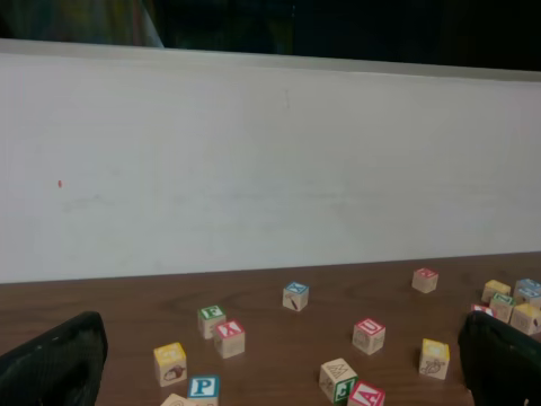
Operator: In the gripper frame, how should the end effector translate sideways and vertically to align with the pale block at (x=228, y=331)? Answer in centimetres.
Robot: 6.5 centimetres to the left, then 27.4 centimetres down
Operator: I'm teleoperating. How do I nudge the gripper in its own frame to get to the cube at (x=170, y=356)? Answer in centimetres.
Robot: 12.3 centimetres to the left, then 26.4 centimetres down, then 22.2 centimetres forward
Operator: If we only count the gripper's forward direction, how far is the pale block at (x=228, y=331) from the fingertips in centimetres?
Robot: 27.1 centimetres
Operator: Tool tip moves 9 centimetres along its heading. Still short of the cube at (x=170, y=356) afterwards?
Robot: yep
